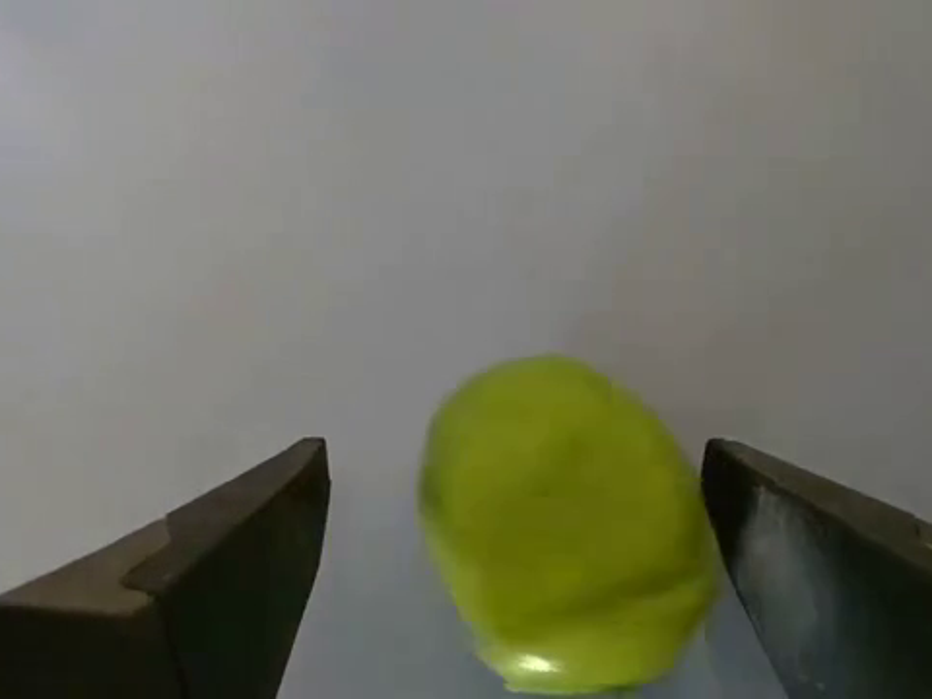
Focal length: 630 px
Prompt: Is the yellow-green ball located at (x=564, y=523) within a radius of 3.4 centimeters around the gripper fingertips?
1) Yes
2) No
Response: 1) Yes

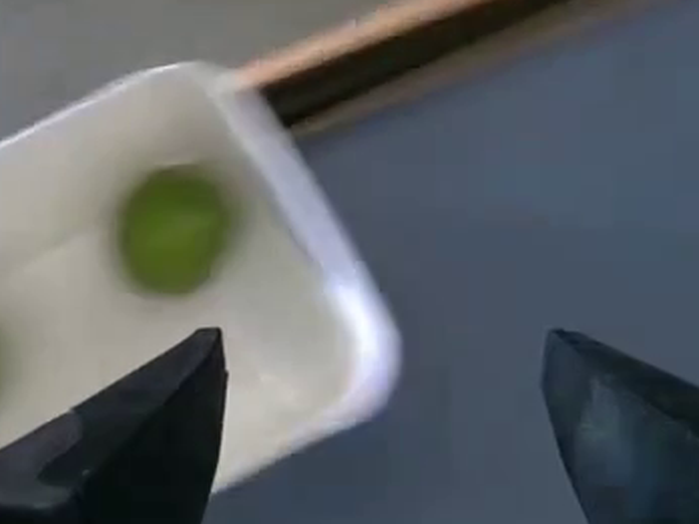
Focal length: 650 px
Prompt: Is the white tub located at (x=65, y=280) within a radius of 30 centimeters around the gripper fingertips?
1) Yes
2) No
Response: 1) Yes

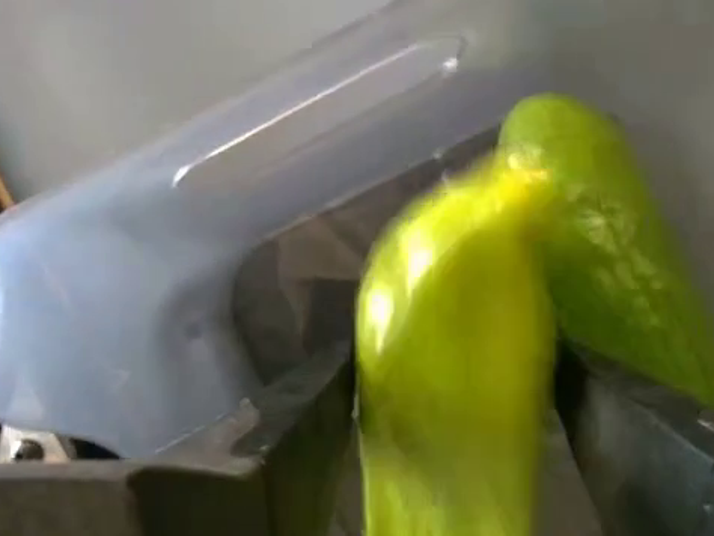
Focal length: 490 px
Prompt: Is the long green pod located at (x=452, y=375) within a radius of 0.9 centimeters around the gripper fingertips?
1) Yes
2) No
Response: 2) No

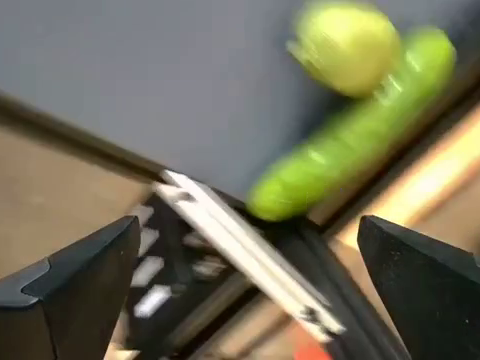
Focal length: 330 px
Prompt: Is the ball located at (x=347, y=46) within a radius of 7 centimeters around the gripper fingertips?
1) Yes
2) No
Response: 2) No

